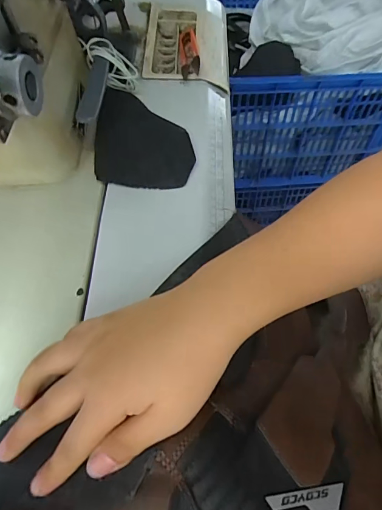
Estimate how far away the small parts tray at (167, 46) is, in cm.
50.0
